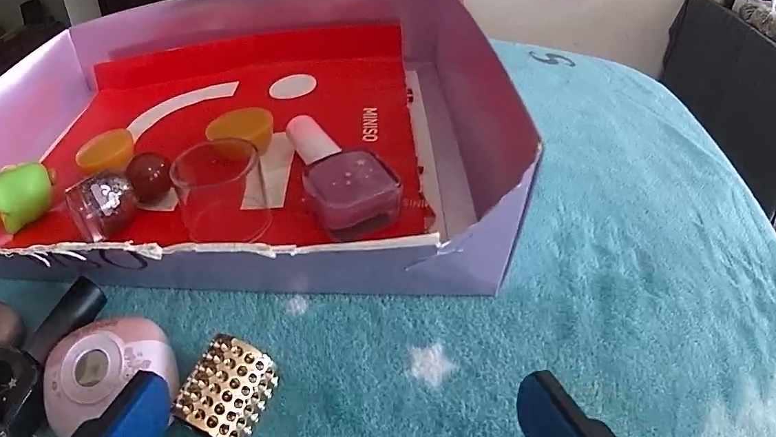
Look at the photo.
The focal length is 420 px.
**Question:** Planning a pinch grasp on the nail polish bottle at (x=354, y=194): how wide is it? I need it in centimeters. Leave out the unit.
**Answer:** 3.5

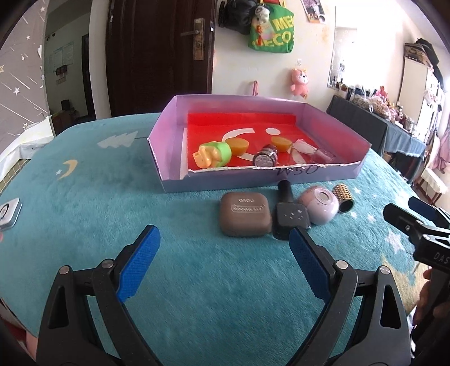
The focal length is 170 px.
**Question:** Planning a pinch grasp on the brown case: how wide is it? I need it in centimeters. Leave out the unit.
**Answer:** 4.7

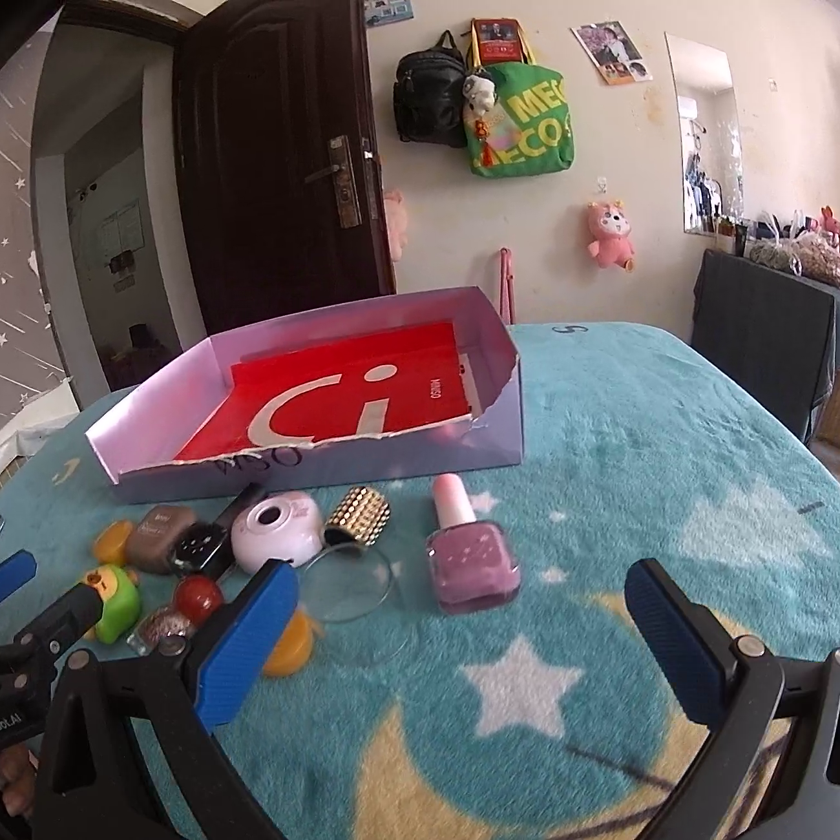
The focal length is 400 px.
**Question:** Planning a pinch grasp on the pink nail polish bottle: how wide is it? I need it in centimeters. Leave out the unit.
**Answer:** 3.2

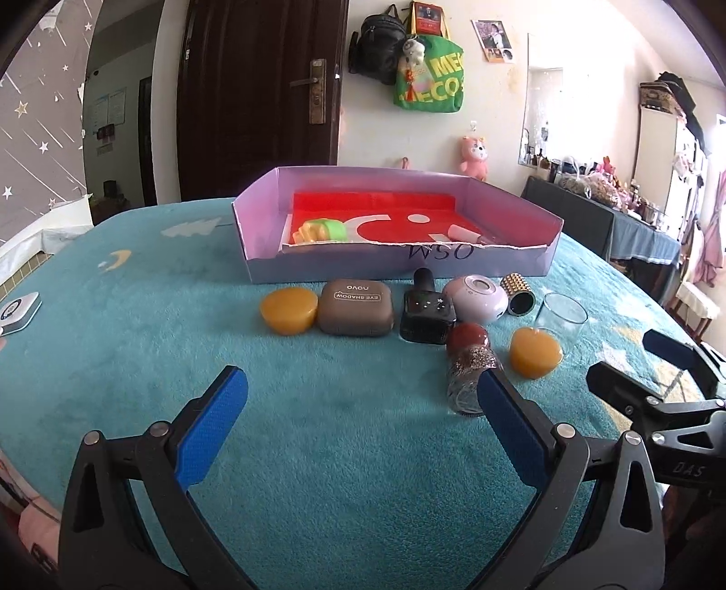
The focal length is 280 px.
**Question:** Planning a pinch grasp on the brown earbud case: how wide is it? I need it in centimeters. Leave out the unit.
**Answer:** 4.6

